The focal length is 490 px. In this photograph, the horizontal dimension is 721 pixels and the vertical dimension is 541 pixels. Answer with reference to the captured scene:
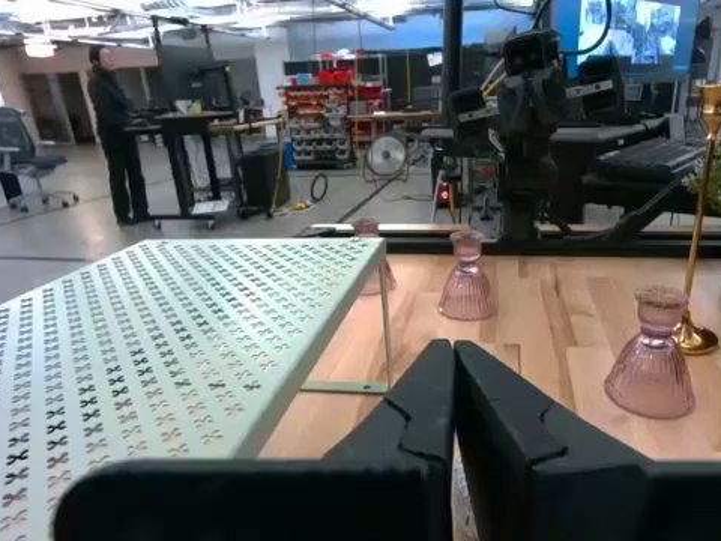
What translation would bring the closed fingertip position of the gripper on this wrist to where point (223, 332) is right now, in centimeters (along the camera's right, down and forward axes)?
(-8.7, 1.0, 13.7)

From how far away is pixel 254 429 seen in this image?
178 mm

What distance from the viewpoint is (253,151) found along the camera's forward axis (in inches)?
144.03

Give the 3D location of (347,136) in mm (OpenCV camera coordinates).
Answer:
(-99, -1163, 4257)

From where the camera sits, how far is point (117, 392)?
20.9 cm

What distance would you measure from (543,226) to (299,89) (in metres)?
3.76

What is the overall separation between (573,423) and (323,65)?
14.884 ft

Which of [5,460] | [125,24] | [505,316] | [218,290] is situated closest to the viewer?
[5,460]

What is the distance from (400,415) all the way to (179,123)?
150.80 inches

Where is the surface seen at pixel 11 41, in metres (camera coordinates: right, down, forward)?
(-2.990, -1.973, 4.496)

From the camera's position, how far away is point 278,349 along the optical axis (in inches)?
8.77

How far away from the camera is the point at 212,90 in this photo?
3.84 meters

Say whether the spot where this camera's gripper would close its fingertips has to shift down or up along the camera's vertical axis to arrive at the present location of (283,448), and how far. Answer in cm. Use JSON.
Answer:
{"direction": "down", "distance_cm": 11.6}

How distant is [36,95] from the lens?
4677mm

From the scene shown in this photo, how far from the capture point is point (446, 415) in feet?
0.23

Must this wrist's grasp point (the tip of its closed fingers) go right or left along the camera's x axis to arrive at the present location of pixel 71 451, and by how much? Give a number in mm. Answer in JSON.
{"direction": "left", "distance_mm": 122}

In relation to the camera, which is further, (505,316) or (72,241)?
(72,241)

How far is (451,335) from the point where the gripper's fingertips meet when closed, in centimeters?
41.7

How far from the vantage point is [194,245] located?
37.4 cm

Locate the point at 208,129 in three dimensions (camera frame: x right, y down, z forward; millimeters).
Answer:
(-1078, -1003, 3600)

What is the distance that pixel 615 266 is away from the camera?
62.0 centimetres

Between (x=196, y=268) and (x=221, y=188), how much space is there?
145.76 inches

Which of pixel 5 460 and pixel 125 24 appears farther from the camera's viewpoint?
pixel 125 24

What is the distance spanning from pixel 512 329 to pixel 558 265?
18.5 centimetres

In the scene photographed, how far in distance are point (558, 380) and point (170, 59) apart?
154.86 inches

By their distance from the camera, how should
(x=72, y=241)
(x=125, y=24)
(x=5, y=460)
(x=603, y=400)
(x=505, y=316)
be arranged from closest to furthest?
(x=5, y=460) → (x=603, y=400) → (x=505, y=316) → (x=72, y=241) → (x=125, y=24)

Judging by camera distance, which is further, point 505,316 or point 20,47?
point 20,47
